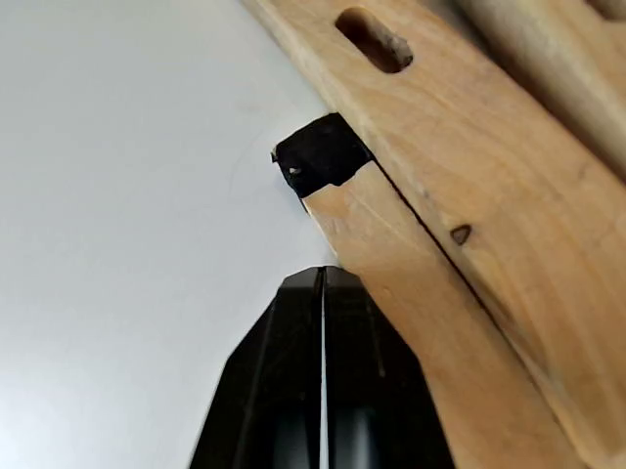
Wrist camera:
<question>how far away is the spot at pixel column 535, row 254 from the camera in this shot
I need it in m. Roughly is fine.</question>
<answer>0.08 m</answer>
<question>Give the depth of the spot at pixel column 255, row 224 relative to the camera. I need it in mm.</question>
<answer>110 mm</answer>
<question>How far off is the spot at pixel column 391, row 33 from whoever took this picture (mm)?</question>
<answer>101 mm</answer>
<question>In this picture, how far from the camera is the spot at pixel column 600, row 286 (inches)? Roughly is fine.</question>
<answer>3 in</answer>
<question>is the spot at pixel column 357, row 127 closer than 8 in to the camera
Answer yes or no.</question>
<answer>Yes</answer>
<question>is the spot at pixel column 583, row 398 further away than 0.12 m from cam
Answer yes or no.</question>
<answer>No</answer>
